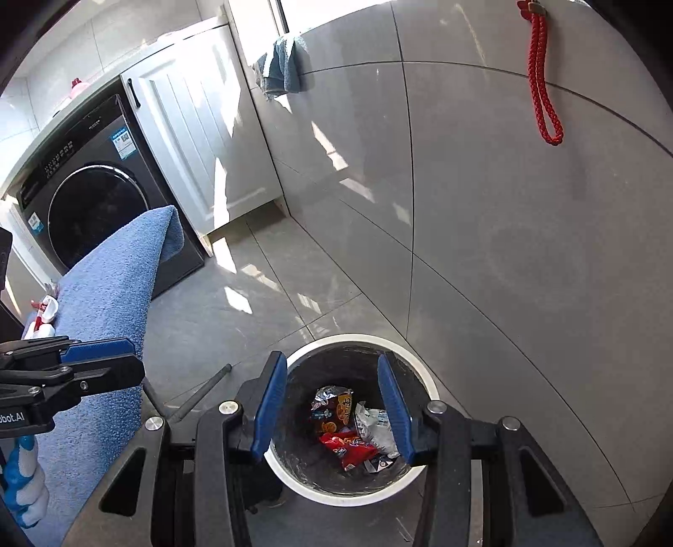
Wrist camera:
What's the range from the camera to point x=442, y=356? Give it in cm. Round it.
50 cm
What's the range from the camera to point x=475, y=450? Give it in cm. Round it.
6 cm
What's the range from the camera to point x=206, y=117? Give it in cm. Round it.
67 cm
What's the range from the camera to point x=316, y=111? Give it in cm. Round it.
42 cm
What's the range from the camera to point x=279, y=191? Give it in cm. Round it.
103 cm
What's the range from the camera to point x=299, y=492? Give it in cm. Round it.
25 cm
